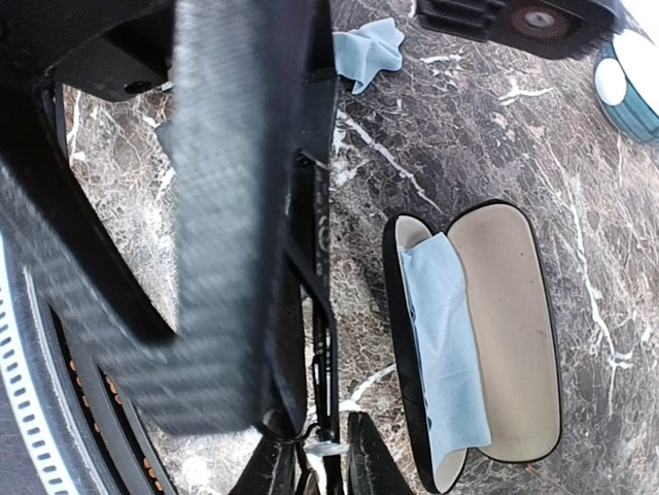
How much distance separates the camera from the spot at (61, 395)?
196 millimeters
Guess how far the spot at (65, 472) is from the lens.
183 millimeters
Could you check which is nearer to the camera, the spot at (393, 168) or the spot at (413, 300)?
The spot at (413, 300)
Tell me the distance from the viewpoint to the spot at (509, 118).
242 millimeters
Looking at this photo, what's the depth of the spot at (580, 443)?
189 millimeters
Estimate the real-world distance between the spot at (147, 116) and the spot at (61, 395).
224 millimeters
